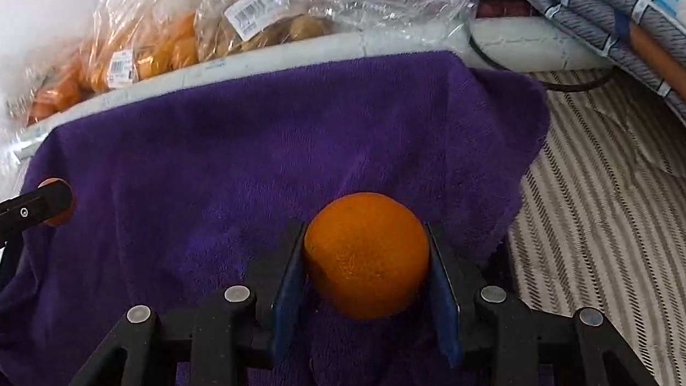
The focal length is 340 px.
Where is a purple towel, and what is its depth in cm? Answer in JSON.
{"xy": [187, 183], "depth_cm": 17.2}
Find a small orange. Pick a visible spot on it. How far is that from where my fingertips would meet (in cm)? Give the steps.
Where the fingertips would meet: at (367, 237), depth ≈ 12.9 cm
Small orange: at (365, 245), depth ≈ 9.4 cm
Forward = object depth − fingertip depth = 9.4 − 12.9 = -3.5 cm
Right of the fingertips ≈ -0.1 cm
Down from the fingertips ≈ -0.7 cm
Total distance = √(forward² + right² + down²) = √((-3.5)² + (-0.1)² + (-0.7)²) = 3.6 cm
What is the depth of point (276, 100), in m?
0.176
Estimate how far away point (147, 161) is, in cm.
18.9
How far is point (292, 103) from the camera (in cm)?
17.5
